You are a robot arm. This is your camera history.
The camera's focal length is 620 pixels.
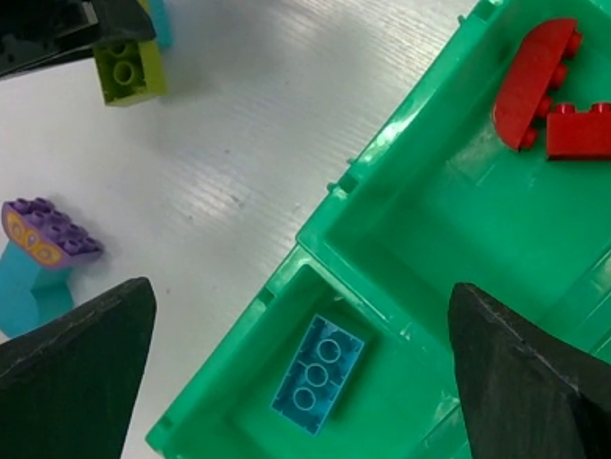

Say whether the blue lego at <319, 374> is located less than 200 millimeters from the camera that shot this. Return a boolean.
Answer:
false
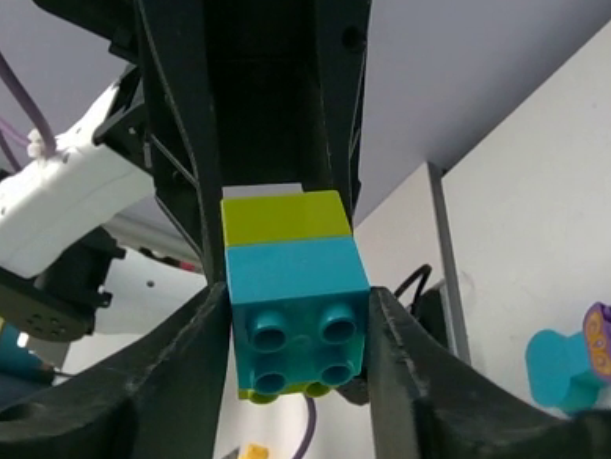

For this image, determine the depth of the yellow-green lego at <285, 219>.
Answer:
155 millimeters
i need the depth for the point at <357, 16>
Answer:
195 millimeters
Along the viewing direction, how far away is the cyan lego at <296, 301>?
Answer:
137 millimeters
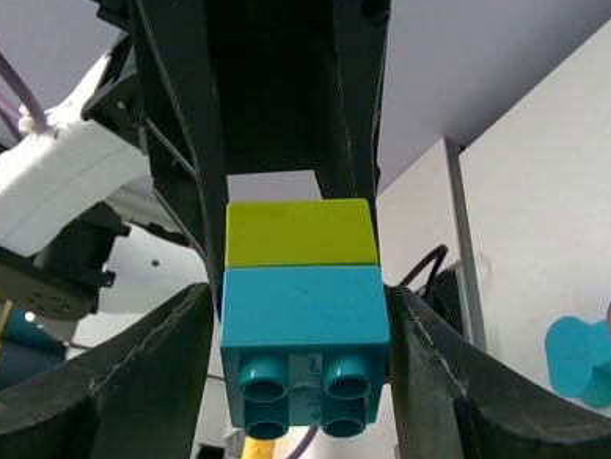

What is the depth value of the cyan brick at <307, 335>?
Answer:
113 millimeters
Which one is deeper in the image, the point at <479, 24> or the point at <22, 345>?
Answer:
the point at <22, 345>
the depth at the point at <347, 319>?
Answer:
115 millimeters
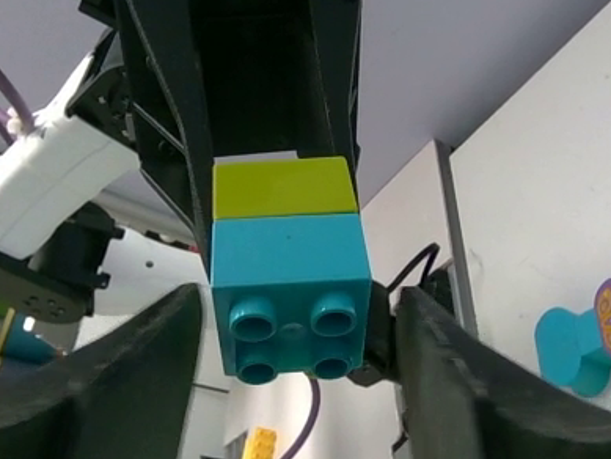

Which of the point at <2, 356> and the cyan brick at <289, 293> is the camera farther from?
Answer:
the point at <2, 356>
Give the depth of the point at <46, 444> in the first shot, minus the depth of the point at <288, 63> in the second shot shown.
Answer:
-124 millimeters
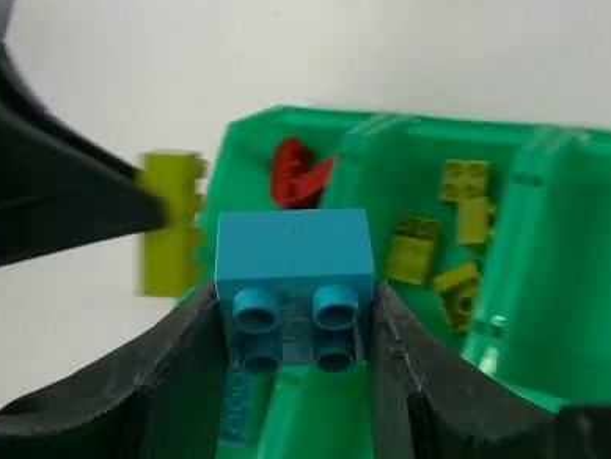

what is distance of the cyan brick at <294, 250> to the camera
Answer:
130 millimeters
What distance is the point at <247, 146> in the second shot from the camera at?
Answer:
233 millimeters
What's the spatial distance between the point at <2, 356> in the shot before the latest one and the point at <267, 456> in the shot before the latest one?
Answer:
1835 millimeters
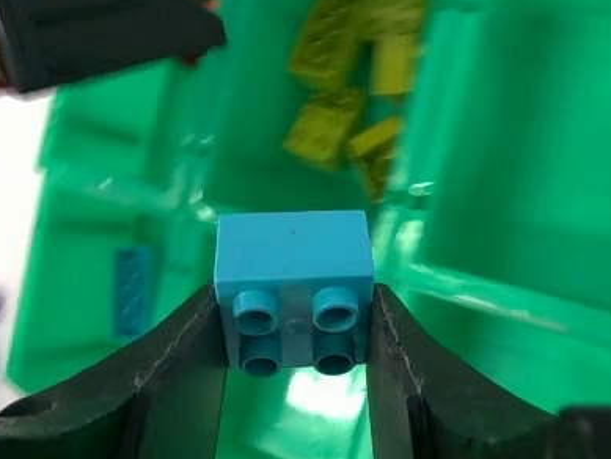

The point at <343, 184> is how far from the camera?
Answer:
370 millimeters
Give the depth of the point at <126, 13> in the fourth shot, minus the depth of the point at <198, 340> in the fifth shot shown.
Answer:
76 millimeters
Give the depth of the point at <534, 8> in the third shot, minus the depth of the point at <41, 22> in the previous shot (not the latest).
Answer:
-202 millimeters
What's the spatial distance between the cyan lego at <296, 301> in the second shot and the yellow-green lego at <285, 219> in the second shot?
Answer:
26 millimeters
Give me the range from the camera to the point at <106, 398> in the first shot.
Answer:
121 millimeters
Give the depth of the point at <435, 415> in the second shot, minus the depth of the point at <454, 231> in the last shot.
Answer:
-228 millimeters
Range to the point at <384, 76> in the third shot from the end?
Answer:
729 millimeters
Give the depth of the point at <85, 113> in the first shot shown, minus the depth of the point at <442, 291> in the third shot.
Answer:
-244 millimeters
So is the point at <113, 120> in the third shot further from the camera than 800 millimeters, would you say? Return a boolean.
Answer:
false
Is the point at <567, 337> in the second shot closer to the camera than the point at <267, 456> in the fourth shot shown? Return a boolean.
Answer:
true
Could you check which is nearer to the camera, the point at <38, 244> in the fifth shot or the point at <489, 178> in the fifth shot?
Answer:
the point at <38, 244> in the fifth shot
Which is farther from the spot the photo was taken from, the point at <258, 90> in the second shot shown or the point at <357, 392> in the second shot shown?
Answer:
the point at <357, 392> in the second shot shown
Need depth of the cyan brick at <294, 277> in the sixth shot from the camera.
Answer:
124 millimeters
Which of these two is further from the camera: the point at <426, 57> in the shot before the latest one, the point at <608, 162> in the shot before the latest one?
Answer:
the point at <426, 57> in the shot before the latest one
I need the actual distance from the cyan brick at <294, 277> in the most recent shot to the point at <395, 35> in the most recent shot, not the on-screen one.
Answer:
245 millimeters
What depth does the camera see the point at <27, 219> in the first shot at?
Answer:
400 millimeters
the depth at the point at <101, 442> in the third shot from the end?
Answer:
75 millimeters
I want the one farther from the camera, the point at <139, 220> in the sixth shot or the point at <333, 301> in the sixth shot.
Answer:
the point at <139, 220> in the sixth shot
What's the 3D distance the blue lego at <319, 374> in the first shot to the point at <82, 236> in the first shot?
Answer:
188 millimeters
